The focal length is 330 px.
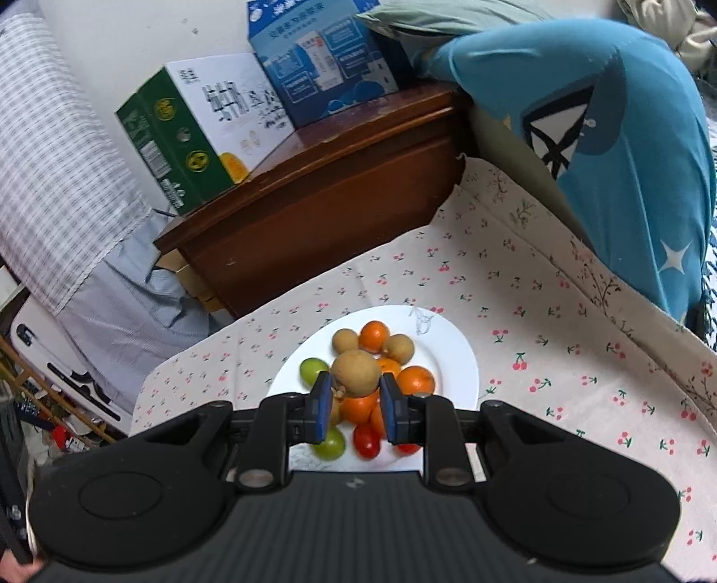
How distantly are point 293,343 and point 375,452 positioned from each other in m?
0.191

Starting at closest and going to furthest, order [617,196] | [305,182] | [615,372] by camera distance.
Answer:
[617,196], [615,372], [305,182]

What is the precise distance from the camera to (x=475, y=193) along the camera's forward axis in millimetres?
363

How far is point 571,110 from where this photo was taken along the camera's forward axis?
0.484ft

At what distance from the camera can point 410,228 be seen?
17.97 inches

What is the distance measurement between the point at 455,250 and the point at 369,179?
14.2 centimetres

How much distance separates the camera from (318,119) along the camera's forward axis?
0.583 m

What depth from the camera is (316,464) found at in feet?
0.824

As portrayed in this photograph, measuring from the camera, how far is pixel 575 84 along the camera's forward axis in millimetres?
131

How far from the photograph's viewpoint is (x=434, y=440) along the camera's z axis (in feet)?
0.236

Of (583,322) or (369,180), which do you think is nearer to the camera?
(583,322)

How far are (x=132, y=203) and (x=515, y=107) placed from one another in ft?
2.517

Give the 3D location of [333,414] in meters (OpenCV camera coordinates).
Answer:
(-0.018, 0.092, 0.264)

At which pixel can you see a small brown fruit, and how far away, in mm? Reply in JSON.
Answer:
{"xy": [355, 373], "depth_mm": 145}

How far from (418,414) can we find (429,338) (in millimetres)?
202

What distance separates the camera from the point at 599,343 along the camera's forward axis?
0.207 metres

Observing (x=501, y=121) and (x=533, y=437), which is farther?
(x=501, y=121)

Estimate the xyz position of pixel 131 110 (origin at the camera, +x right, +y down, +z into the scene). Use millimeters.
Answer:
(-298, -254, 317)
